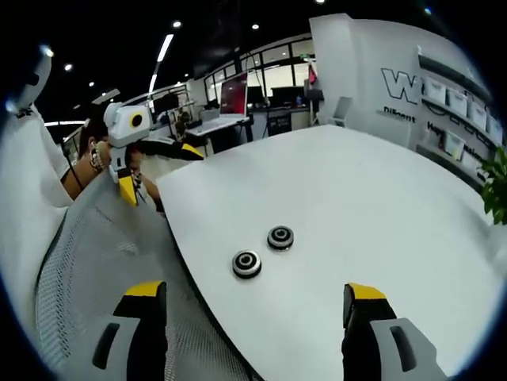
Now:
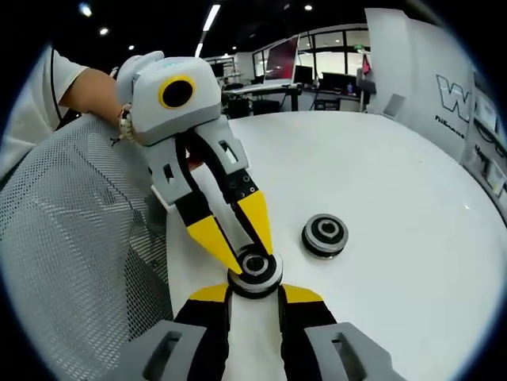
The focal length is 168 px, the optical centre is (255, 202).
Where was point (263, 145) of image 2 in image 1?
[230, 183]
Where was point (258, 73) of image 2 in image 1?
[210, 97]
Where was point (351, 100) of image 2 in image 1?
[301, 111]
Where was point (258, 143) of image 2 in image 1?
[226, 181]
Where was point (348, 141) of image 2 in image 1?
[295, 164]
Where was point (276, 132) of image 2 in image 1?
[237, 168]
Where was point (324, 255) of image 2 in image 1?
[281, 248]
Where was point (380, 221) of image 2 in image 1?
[318, 221]
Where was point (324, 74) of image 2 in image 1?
[273, 89]
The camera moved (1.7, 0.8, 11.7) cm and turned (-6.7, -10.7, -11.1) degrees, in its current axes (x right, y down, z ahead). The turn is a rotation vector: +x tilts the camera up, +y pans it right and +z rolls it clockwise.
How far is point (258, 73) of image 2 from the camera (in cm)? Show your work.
Same point in image 1: (210, 97)
Lens distortion: too large to triangulate
Depth by eye ≈ 397.5 cm
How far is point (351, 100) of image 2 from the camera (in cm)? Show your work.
Same point in image 1: (301, 111)
Lens distortion: too large to triangulate
Depth by eye ≈ 168.7 cm
